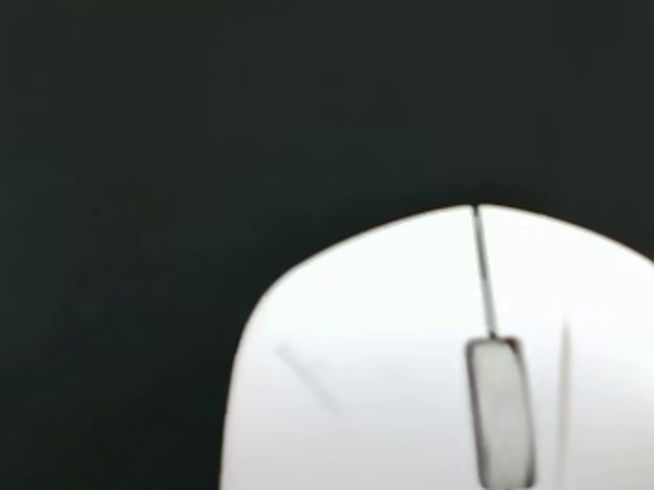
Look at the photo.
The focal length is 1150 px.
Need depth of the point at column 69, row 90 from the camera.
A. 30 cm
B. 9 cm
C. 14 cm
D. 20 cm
C
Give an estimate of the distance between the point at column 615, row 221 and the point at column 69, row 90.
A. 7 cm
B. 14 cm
A
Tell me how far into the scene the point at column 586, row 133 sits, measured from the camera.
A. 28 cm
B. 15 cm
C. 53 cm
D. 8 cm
B
